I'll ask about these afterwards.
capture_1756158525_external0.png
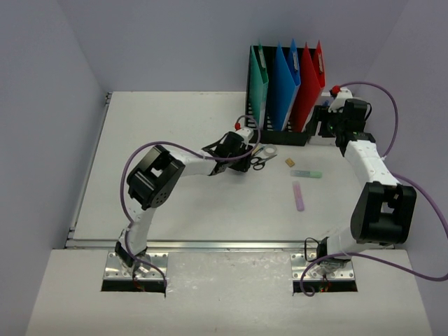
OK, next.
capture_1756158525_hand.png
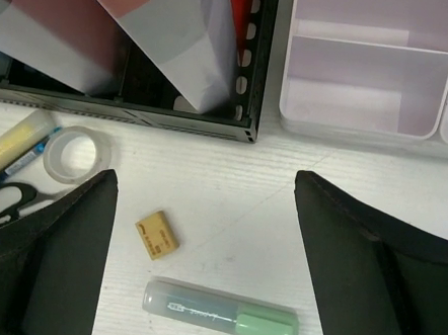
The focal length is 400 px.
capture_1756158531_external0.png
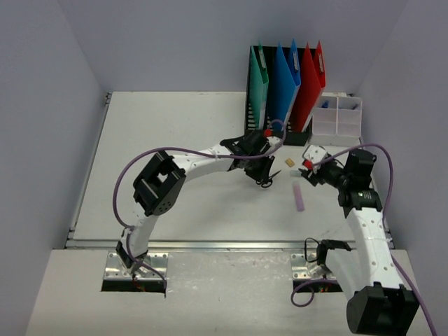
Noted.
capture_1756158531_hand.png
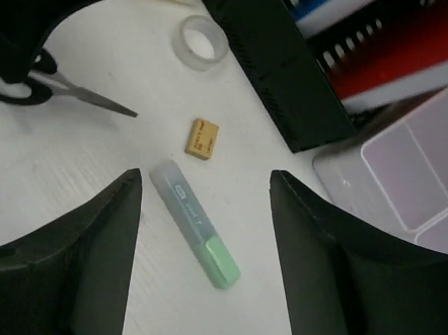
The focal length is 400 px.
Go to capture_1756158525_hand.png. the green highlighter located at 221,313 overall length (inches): 4.7
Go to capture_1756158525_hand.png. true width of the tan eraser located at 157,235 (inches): 1.0
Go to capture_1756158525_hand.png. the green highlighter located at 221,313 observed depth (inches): 11.5
